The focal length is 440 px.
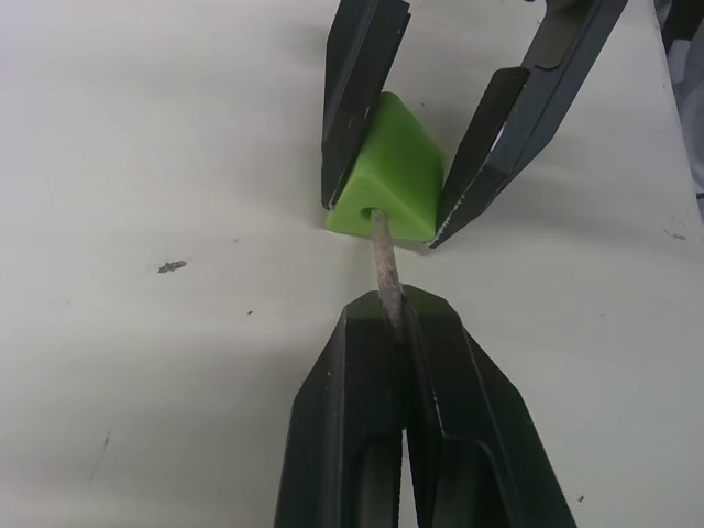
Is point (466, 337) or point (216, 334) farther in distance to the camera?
point (216, 334)

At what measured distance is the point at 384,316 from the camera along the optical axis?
8.1 centimetres

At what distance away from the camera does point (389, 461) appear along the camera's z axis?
60 millimetres

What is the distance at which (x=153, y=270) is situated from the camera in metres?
0.114

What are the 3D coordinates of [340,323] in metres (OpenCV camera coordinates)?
(-0.002, 0.011, 0.080)

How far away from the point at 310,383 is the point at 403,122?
0.078 meters

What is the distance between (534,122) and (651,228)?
6.4cm

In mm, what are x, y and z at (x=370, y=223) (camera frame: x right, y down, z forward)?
(5, -11, 118)

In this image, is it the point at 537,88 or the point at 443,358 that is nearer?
the point at 443,358

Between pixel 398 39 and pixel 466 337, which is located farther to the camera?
pixel 398 39

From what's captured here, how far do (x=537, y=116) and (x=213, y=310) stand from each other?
90 millimetres

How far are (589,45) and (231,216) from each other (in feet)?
0.319

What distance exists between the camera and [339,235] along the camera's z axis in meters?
0.124

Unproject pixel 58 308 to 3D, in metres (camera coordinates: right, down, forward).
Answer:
(-0.074, 0.011, 0.109)

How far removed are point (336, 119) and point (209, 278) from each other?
52 mm

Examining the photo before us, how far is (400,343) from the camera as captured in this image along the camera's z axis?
0.258 ft

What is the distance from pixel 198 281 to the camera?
0.114 m

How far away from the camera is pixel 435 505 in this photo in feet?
0.203

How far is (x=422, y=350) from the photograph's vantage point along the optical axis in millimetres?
68

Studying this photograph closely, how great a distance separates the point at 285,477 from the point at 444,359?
2.9cm

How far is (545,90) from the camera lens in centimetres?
9.3
